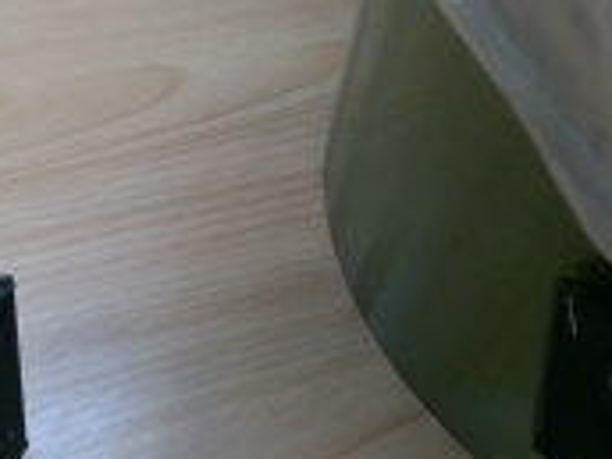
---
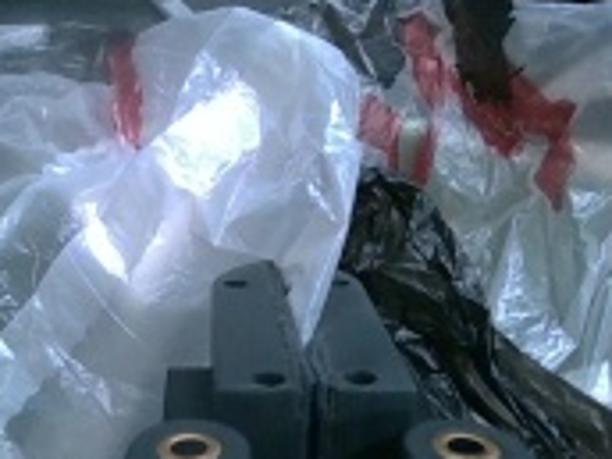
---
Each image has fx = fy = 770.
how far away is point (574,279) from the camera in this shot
8.5 inches
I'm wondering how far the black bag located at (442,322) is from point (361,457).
5.7 inches
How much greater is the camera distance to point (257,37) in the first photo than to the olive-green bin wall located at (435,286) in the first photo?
2.5 inches
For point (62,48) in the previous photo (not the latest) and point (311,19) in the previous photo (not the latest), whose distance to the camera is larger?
point (311,19) in the previous photo (not the latest)
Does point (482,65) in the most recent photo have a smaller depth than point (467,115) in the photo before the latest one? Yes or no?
no
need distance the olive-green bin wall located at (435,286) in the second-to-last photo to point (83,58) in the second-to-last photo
3.9 inches
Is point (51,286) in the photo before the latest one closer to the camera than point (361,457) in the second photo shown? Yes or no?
no
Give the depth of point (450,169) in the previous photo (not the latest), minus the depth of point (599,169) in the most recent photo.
-3.8 inches
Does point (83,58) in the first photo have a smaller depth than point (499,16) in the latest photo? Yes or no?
yes
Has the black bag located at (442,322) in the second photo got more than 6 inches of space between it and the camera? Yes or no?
yes
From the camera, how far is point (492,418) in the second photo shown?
8.3 inches
